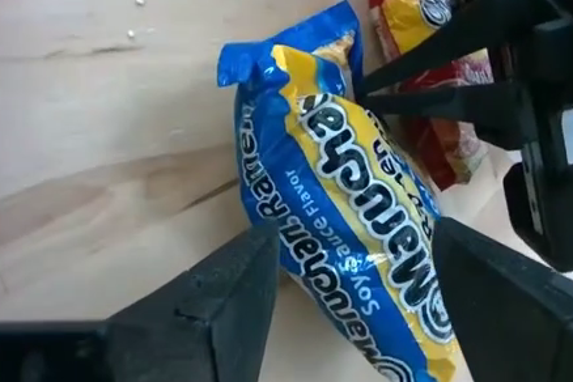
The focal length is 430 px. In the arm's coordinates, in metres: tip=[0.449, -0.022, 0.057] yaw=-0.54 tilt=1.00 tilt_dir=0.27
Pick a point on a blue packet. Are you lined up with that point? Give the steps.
Blue packet: at (331, 182)
Going straight down, the gripper lands at: (291, 243)
Offset right in the image ≈ 0.007 m
Offset up in the image ≈ 0.018 m
Image right, in the arm's axes = (cos(yaw), sin(yaw)) = (cos(-0.54), sin(-0.54)) = (0.858, -0.514)
Image up, in the arm's axes = (-sin(yaw), cos(yaw)) = (0.514, 0.858)
Move = offset right × image right + offset up × image up = 0.007 × (0.858, -0.514) + 0.018 × (0.514, 0.858) = (0.015, 0.012) m
New position = tip + move = (0.449, -0.022) + (0.015, 0.012) = (0.464, -0.010) m
Length of the move = √(0.015² + 0.012²) = 0.019 m
Lined up (within 0.02 m)? 0.019 < 0.02, so yes
